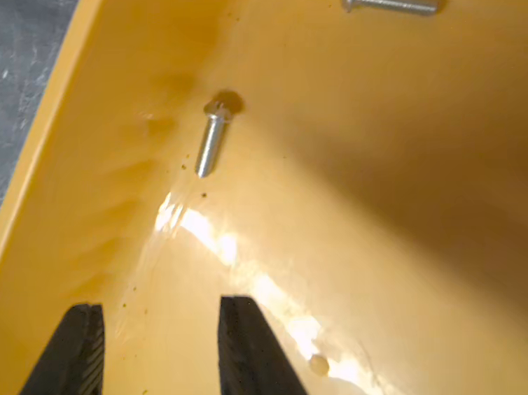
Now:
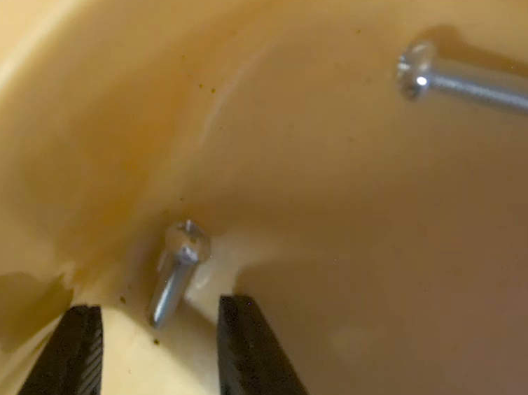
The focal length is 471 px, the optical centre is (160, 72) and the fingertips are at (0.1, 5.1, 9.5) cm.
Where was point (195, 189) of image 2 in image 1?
[226, 83]
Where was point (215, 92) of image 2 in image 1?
[238, 20]
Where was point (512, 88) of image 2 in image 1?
out of view
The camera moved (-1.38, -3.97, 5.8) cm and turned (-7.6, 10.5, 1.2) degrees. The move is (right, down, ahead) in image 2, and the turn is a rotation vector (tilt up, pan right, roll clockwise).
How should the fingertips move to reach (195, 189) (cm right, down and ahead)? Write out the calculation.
In image 1: (226, 83)
Lens distortion: small
With the camera's turn undone = (226, 83) rotated by (7.6, -10.5, -1.2) degrees = (139, 20)
Disparity in y = 20 − 189 = -169 px
Pixels from centre = 20 − 72 = -52 px
Depth = (focal length × move down − pixels from centre × move ahead) / disparity = (471 × (-3.97) − (-52) × 5.8) / (-169) = (-1869.87 − (-301.6)) / (-169) = -1568.27 / (-169) = 9.3 cm
Right of the camera = (x − centre x) × depth / focal length = (195 − 160) × 9.3 / 471 = 0.7 cm
Down from the camera = (y − centre y) × depth / focal length = (189 − 72) × 9.3 / 471 = 2.3 cm
From the fingertips = (right, down, depth) − fingertips = (0.7, 2.3, 9.3) − (0.1, 5.1, 9.5) = (0.6, -2.8, -0.2) cm
Would closing now pinch that exact spot? no
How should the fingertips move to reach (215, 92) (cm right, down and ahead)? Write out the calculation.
In image 1: (238, 20)
Lens distortion: small
With the camera's turn undone = (238, 20) rotated by (7.6, -10.5, -1.2) degrees = (150, -44)
Disparity in y = -44 − 92 = -136 px
Pixels from centre = -44 − 72 = -116 px
Depth = (focal length × move down − pixels from centre × move ahead) / disparity = (471 × (-3.97) − (-116) × 5.8) / (-136) = (-1869.87 − (-672.8)) / (-136) = -1197.07 / (-136) = 8.8 cm
Right of the camera = (x − centre x) × depth / focal length = (215 − 160) × 8.8 / 471 = 1.0 cm
Down from the camera = (y − centre y) × depth / focal length = (92 − 72) × 8.8 / 471 = 0.4 cm
From the fingertips = (right, down, depth) − fingertips = (1.0, 0.4, 8.8) − (0.1, 5.1, 9.5) = (0.9, -4.7, -0.7) cm
Would closing now pinch that exact spot? no
